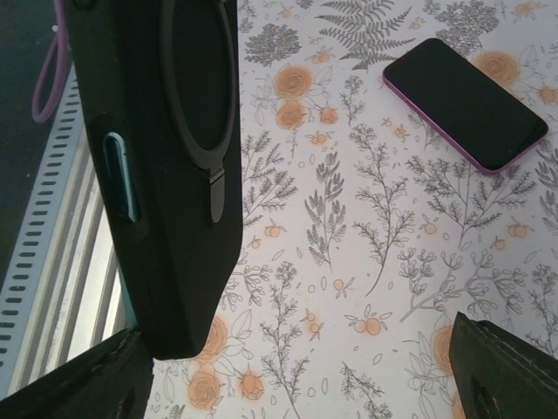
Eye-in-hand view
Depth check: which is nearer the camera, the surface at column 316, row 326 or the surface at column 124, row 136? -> The surface at column 124, row 136, it seems.
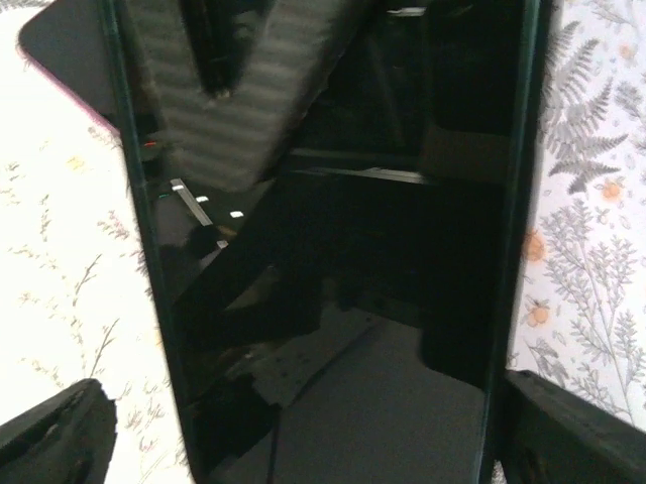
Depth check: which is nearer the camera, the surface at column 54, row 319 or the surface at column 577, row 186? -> The surface at column 54, row 319, it seems.
